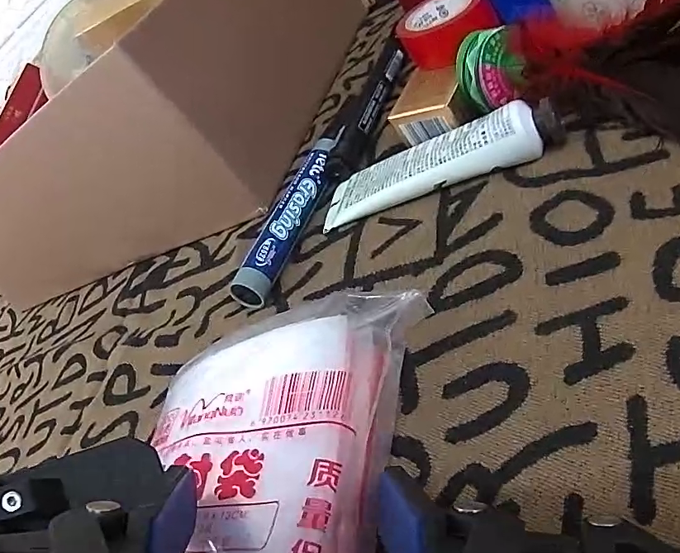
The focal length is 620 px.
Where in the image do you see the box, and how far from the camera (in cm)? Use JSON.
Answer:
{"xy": [182, 129], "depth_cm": 29.5}

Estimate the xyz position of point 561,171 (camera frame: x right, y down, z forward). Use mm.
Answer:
(81, -39, 215)

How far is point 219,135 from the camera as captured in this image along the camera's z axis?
1.007 ft

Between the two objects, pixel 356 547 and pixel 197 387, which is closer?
pixel 356 547

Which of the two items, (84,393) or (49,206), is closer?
(84,393)

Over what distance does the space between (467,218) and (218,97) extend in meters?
0.16

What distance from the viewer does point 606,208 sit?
0.620 feet

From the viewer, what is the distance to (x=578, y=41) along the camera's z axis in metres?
0.21

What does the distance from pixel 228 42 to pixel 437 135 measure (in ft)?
0.48

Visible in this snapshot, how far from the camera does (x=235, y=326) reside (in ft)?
0.86

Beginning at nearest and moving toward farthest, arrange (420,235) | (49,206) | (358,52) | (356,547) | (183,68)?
(356,547), (420,235), (183,68), (49,206), (358,52)

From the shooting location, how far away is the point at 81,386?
0.33m

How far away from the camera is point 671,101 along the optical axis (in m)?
0.18

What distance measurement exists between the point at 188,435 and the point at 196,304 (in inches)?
5.94

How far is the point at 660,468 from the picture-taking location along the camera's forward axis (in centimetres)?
12.3

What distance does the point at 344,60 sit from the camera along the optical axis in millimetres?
425

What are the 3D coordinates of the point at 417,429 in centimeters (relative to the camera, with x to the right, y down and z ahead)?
(2.3, 4.4, 17.3)

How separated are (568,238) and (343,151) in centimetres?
13.9
